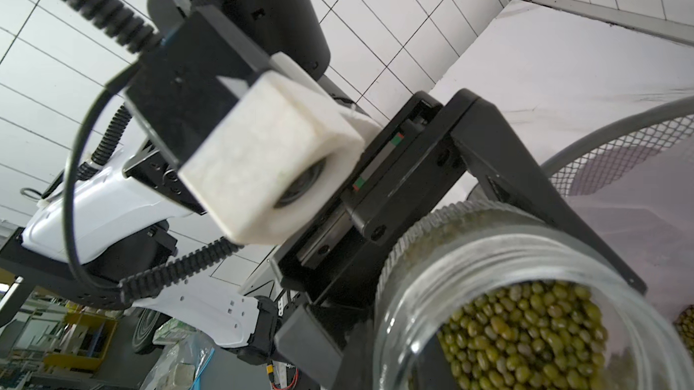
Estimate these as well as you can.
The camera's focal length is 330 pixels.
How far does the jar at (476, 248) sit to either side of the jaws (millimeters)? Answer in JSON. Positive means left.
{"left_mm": -21}
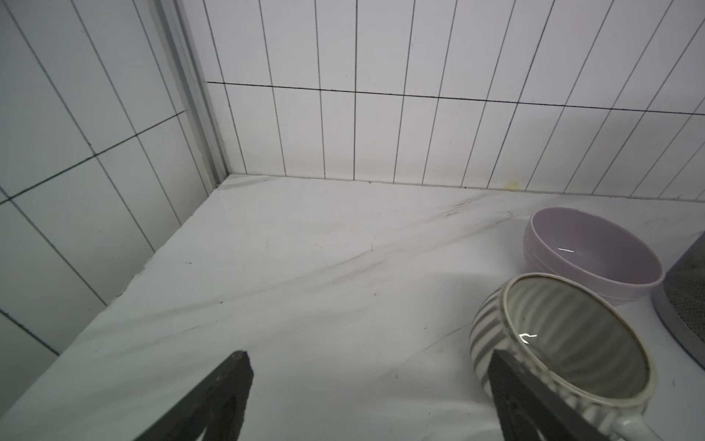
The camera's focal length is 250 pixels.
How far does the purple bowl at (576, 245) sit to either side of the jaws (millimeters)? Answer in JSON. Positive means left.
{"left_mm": -251}
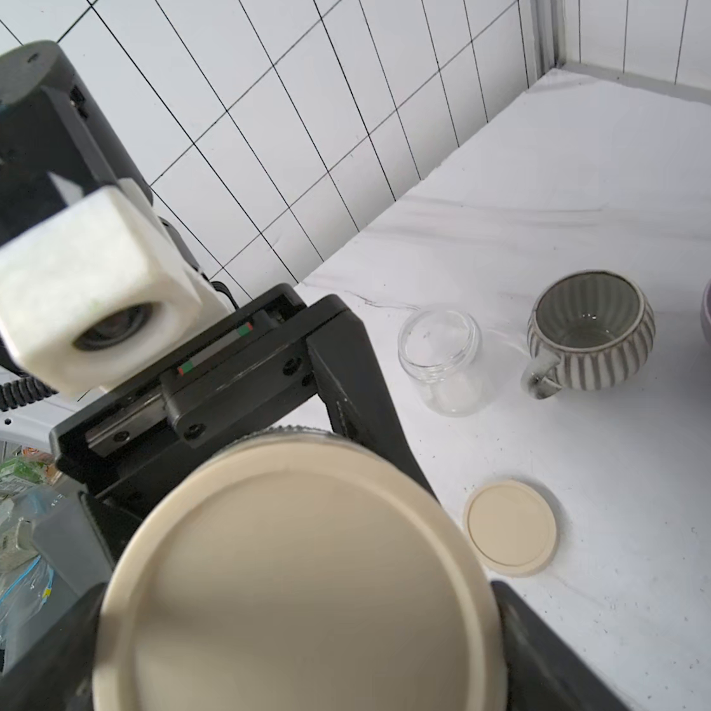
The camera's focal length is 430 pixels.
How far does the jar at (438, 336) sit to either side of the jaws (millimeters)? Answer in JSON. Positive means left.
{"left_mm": -146}
